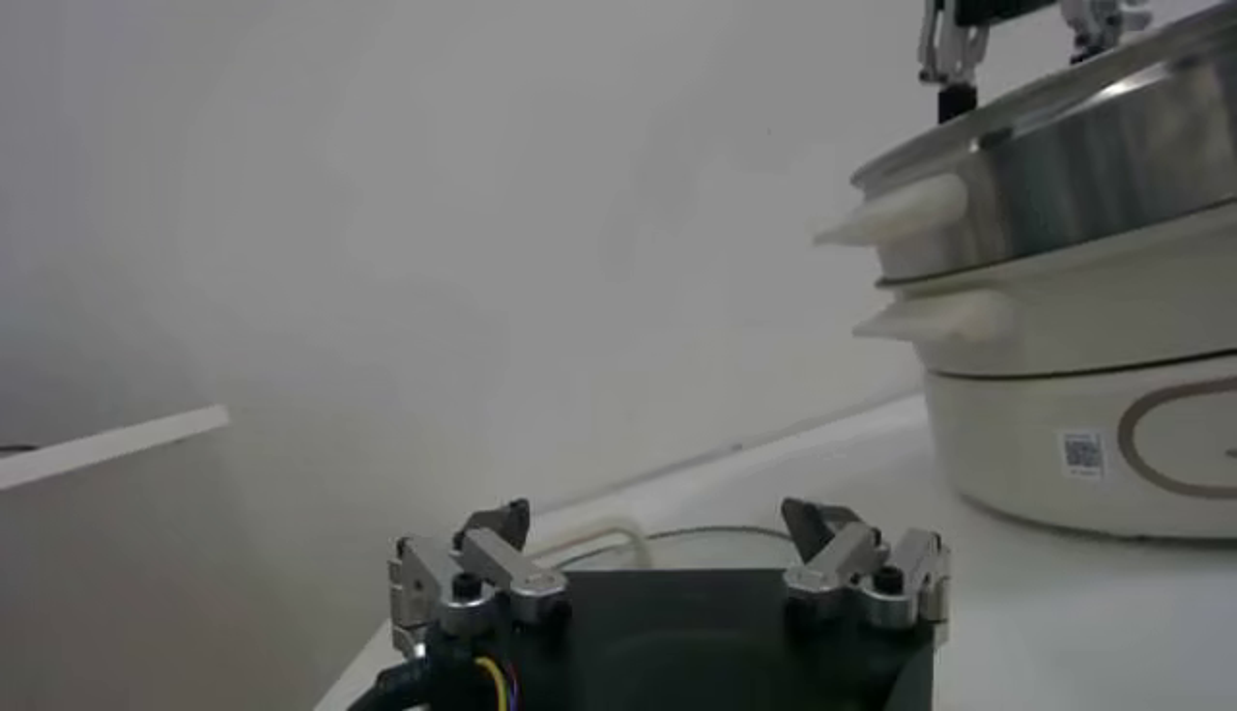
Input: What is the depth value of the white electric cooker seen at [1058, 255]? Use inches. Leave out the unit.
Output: 10.8
